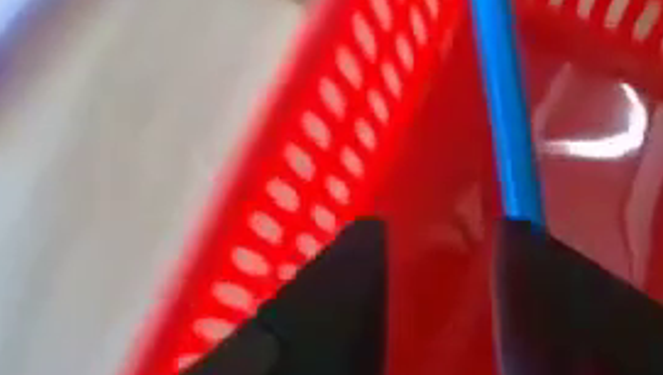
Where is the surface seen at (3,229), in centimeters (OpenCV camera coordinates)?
(-8.2, 1.0, 20.6)

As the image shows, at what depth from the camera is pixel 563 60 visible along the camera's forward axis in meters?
0.186

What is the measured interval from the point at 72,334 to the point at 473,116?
0.361 feet

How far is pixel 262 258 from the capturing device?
0.154 metres

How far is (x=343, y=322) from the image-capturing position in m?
0.074

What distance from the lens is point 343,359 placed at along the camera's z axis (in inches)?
2.65

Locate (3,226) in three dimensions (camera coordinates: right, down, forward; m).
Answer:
(-0.082, 0.009, 0.206)

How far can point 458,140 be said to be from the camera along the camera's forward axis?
18.7cm

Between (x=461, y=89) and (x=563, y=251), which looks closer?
(x=563, y=251)

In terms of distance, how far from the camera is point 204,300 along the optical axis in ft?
0.468

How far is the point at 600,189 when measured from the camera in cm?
18.1

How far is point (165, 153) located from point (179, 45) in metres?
0.028

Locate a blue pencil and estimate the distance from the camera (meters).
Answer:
[488,15], 0.144 meters

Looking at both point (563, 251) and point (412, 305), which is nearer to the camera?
point (563, 251)

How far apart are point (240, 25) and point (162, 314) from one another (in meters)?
0.091

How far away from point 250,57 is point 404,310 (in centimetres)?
7.4

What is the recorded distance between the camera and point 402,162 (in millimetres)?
188

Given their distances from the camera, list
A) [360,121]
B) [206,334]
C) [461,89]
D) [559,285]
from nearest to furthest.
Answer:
[559,285]
[206,334]
[360,121]
[461,89]
